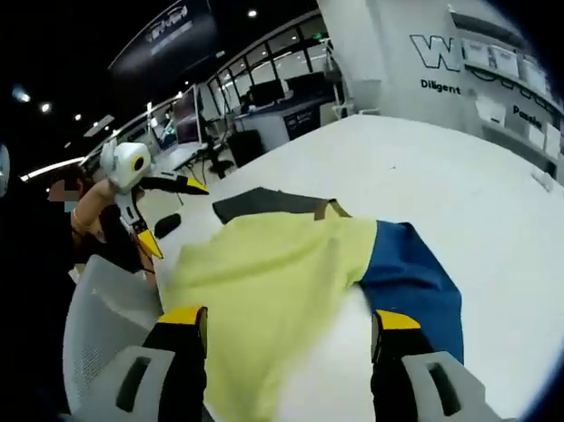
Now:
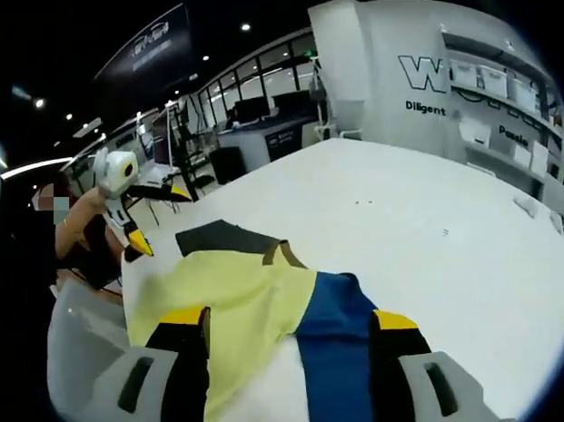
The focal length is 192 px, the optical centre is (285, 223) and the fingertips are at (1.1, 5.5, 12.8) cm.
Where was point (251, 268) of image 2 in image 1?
[303, 224]
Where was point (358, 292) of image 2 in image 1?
[415, 239]
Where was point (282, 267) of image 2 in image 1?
[337, 221]
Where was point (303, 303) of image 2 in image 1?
[368, 250]
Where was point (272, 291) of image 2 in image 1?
[331, 243]
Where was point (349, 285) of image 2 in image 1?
[406, 233]
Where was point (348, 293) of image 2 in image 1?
[406, 240]
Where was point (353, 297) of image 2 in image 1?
[412, 243]
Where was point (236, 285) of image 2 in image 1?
[290, 242]
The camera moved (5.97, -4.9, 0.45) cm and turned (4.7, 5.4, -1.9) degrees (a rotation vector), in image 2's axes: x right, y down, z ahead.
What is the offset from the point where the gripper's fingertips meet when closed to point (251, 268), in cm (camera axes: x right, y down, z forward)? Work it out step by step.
In image 1: (303, 224)
Lens distortion: small
Corrected for the turn = (303, 224) rotated by (-4.7, -5.4, 1.9) degrees = (285, 240)
Disparity in x = 285 − 251 = 34 px
Pixels from centre = 285 − 285 = 0 px
Depth = (focal length × move right − pixels from centre × move ahead) / disparity = (192 × 5.97 − 0 × 0.45) / 34 = (1146.24 − 0) / 34 = 1146.24 / 34 = 33.7 cm
Right of the camera ≈ -6.2 cm
Down from the camera ≈ 8.1 cm
From the fingertips = (right, down, depth) − fingertips = (-6.2, 8.1, 33.7) − (1.1, 5.5, 12.8) = (-7.3, 2.6, 20.9) cm
Between the fingers? no
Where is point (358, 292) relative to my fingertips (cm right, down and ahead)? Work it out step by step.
In image 1: (415, 239)
Lens distortion: too large to triangulate
Depth ≈ 23.0 cm
Right of the camera ≈ 9.6 cm
Down from the camera ≈ 9.1 cm
From the fingertips = (right, down, depth) − fingertips = (9.6, 9.1, 23.0) − (1.1, 5.5, 12.8) = (8.5, 3.6, 10.2) cm
Between the fingers? no
